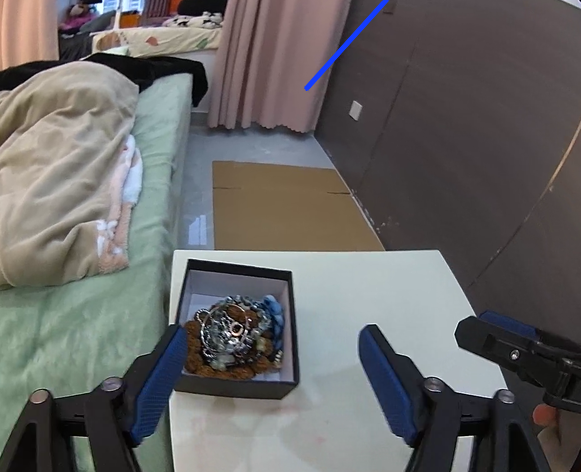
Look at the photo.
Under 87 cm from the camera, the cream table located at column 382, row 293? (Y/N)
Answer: Y
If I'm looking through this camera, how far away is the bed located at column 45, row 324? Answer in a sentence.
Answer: Its depth is about 20.3 cm.
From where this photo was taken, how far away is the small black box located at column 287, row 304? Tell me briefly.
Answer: Approximately 25.9 cm.
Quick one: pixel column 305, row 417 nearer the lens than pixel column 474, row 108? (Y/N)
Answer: Y
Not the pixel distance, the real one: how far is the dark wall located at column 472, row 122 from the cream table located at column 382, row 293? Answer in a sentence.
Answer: My estimate is 69.0 cm.
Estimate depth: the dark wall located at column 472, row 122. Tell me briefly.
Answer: Close to 66.7 cm.
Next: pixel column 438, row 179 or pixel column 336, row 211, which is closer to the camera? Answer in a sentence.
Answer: It's pixel column 438, row 179.
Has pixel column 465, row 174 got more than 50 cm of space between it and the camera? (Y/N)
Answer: Y
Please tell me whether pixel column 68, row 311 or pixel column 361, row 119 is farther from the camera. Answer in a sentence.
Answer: Pixel column 361, row 119 lies farther out.
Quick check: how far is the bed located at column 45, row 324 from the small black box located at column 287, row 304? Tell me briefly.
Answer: approx 27.3 cm
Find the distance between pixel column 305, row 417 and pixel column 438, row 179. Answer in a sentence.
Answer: It's about 86.1 cm.
